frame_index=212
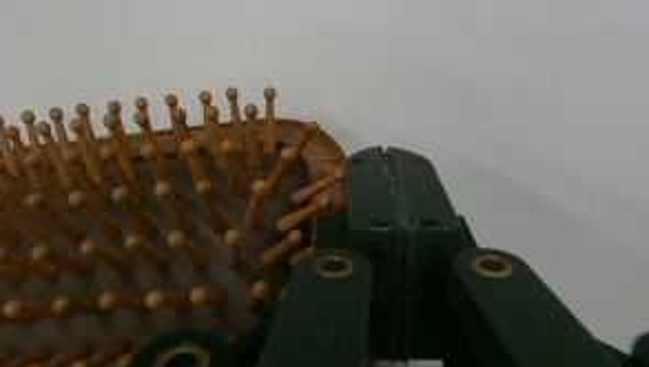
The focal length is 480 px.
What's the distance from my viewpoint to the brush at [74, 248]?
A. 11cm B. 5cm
A
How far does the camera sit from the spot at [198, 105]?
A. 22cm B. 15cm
B
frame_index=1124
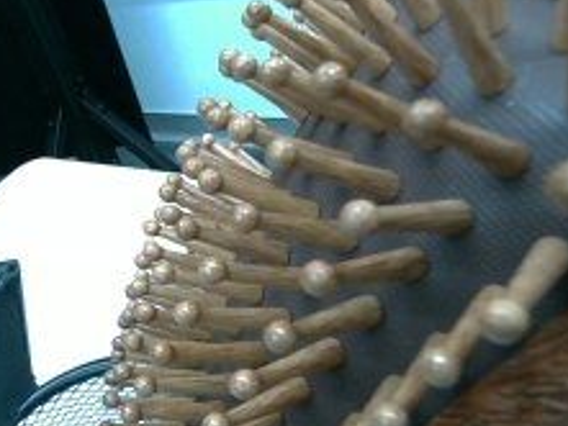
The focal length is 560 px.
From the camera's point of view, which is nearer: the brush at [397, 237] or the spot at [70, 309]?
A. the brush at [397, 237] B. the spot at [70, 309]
A
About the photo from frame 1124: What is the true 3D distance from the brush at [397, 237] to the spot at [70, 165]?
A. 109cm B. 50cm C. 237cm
B
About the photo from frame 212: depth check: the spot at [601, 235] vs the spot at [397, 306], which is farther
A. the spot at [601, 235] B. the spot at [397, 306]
A
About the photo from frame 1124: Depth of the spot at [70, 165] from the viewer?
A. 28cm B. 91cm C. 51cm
C
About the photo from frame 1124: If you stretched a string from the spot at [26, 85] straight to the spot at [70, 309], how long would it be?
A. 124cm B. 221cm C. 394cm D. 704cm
A
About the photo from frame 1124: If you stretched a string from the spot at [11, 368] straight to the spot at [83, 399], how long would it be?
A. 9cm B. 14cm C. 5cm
A
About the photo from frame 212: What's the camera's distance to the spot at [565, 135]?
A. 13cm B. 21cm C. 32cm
A
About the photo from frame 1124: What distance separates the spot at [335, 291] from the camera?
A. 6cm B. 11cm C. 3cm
A
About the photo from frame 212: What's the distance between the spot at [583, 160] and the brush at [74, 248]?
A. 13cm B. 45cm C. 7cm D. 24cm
A
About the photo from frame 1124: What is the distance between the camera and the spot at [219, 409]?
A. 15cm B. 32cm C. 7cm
C
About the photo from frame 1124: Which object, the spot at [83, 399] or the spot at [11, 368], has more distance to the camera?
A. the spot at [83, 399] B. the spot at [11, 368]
A
